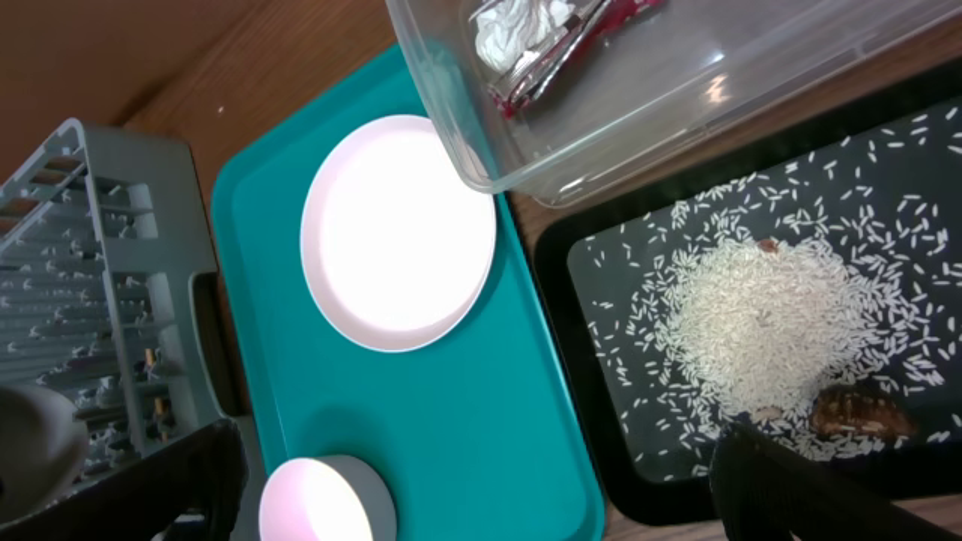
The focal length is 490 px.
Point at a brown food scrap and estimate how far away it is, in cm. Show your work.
Pixel: (857, 411)
Endpoints: (863, 433), (865, 390)
Apparent size = sqrt((865 - 863)^2 + (433 - 390)^2) = 43 px
Real size ≈ 2.2 cm
Depth = focal length * real size / apparent size = 490 * 2.2 / 43 = 25.1 cm
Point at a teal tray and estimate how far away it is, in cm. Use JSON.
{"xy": [448, 412], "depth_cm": 38.0}
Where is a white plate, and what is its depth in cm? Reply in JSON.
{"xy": [399, 226], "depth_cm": 40.3}
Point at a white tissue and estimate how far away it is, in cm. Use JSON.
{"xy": [508, 24], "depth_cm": 30.9}
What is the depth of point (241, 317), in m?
0.478
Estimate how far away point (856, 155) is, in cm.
26.8
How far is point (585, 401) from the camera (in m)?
0.328
